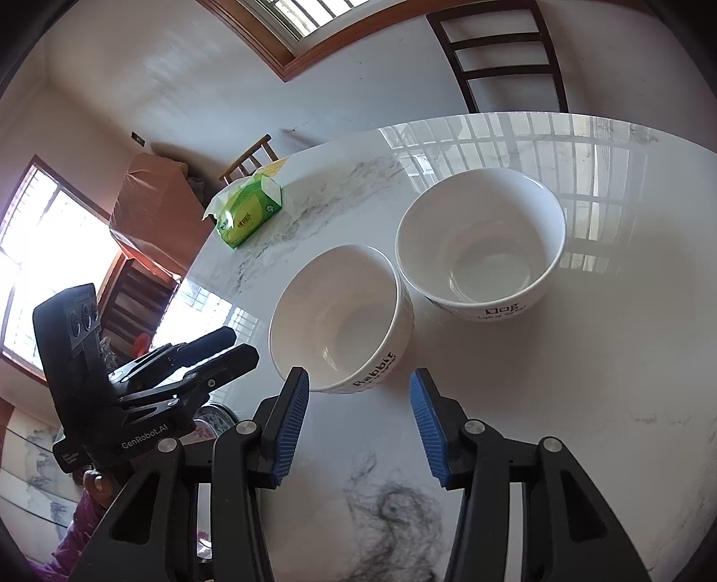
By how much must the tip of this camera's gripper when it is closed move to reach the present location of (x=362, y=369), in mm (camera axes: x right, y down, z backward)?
(2, 0, -24)

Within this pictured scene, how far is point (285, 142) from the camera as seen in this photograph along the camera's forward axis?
4.209 feet

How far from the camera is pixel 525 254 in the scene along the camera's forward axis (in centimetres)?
18.9

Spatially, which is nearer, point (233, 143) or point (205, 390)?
point (205, 390)

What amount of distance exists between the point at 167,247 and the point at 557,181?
7.735 ft

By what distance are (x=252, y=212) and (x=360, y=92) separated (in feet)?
2.61

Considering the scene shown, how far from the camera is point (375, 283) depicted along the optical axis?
223 millimetres

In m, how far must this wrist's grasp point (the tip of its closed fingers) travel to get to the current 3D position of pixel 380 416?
0.09

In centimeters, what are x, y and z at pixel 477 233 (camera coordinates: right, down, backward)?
(9.9, -5.8, -20.6)

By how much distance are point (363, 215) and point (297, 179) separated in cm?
25.5

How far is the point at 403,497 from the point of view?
157mm

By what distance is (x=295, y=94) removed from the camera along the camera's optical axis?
3.076ft

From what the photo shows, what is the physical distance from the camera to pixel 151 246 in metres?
1.71

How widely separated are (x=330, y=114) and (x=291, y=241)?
96.8cm

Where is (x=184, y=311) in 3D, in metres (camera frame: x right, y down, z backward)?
(-0.390, 0.016, -0.536)

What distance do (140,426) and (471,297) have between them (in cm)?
23.5

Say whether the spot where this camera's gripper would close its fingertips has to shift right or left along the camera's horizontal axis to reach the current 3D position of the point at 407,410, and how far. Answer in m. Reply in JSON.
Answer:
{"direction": "right", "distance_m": 0.035}

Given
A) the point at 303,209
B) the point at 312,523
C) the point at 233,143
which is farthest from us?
the point at 233,143

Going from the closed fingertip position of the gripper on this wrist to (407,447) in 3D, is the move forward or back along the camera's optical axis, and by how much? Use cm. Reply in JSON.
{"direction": "forward", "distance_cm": 4.6}

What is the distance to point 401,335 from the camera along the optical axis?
0.17m

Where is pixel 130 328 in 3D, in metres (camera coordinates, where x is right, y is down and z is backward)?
(-2.348, 0.251, -2.127)

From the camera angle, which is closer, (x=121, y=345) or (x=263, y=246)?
(x=263, y=246)

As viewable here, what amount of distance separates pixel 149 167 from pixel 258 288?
232.4cm

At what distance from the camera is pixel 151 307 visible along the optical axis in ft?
7.45

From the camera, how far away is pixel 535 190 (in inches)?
5.58

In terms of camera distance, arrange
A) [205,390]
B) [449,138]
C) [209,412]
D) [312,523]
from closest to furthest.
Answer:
1. [205,390]
2. [312,523]
3. [209,412]
4. [449,138]
